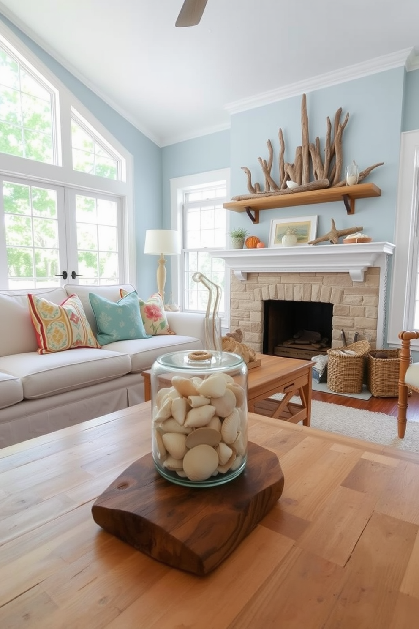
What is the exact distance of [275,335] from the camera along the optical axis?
14.2 ft

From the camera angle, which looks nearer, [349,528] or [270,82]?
[349,528]

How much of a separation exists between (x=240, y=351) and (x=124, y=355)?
2.80 ft

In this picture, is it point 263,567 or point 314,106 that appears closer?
point 263,567

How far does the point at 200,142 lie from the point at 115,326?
2967 millimetres

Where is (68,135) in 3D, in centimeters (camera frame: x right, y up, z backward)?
(-149, 190, -408)

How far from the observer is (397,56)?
125 inches

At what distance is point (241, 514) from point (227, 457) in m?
0.11

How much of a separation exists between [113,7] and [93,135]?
1417mm

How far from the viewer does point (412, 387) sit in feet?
7.10

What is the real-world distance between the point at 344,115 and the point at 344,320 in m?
1.87

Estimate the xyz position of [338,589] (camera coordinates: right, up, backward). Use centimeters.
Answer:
(19, -41, -57)

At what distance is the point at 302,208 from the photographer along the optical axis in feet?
12.6

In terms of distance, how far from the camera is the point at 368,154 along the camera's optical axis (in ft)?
11.1

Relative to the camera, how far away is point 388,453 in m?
1.02

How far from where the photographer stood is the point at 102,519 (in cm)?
70

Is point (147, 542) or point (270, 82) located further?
point (270, 82)

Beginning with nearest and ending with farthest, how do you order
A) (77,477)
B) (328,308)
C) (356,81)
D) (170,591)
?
(170,591) < (77,477) < (356,81) < (328,308)

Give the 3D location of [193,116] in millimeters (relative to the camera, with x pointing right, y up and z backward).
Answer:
(-190, 2308, -4496)

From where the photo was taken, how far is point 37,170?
385cm

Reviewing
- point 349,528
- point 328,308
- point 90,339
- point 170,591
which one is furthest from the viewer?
point 328,308

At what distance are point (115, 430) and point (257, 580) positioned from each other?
682 mm

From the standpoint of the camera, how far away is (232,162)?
168 inches
